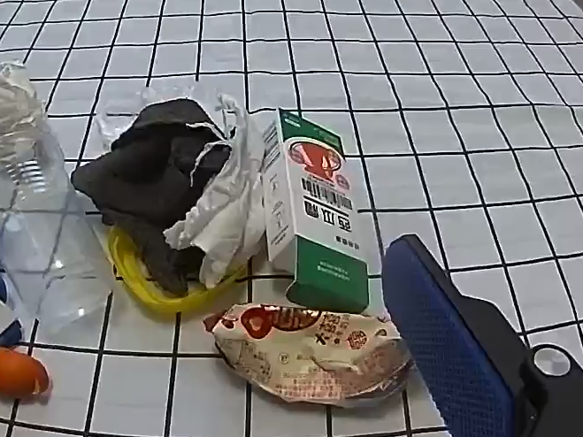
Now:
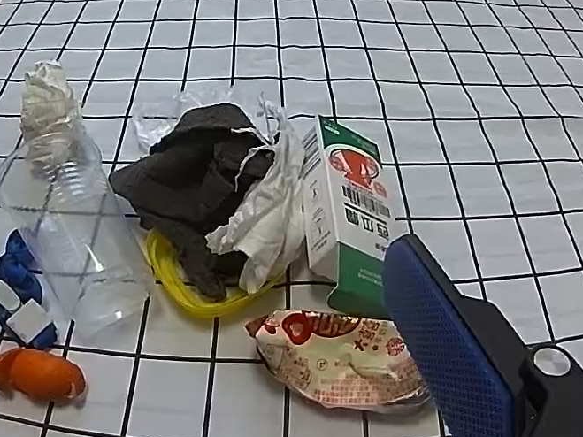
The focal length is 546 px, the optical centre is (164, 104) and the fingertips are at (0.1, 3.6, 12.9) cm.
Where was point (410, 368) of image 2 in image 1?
[371, 362]
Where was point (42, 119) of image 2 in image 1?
[5, 120]
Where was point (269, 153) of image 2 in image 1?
[225, 148]
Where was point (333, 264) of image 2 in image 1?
[291, 257]
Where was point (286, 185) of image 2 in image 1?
[243, 179]
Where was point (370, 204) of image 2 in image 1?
[331, 197]
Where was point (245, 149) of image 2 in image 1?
[201, 143]
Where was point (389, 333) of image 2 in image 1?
[352, 326]
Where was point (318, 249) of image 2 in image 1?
[277, 242]
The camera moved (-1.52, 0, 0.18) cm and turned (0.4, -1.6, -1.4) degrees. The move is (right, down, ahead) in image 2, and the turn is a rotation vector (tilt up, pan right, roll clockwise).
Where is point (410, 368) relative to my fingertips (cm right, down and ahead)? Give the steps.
Match in image 1: (371, 362)
Lens distortion: too large to triangulate
Depth by eye ≈ 21.5 cm
Right of the camera ≈ 11.6 cm
Down from the camera ≈ 12.4 cm
From the fingertips = (right, down, depth) - fingertips = (11.6, 12.4, 21.5) - (0.1, 3.6, 12.9) = (11.5, 8.8, 8.6) cm
Would closing now pinch that exact spot? no
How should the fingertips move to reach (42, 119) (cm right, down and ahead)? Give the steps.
Match in image 1: (5, 120)
Lens distortion: too large to triangulate
Depth by eye ≈ 35.6 cm
Right of the camera ≈ -8.1 cm
Down from the camera ≈ 1.1 cm
From the fingertips = (right, down, depth) - fingertips = (-8.1, 1.1, 35.6) - (0.1, 3.6, 12.9) = (-8.2, -2.5, 22.7) cm
Would closing now pinch that exact spot? no
